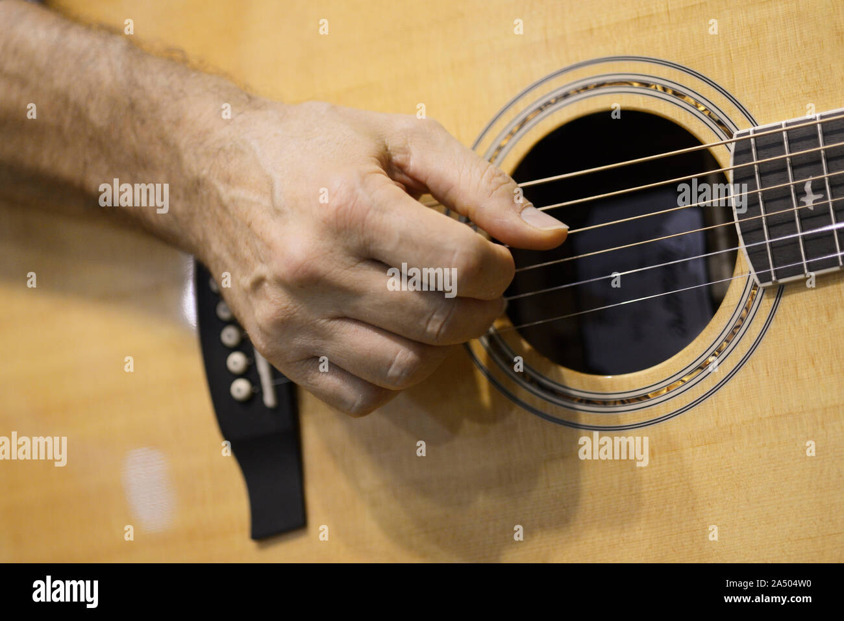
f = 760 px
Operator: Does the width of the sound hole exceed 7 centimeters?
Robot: yes
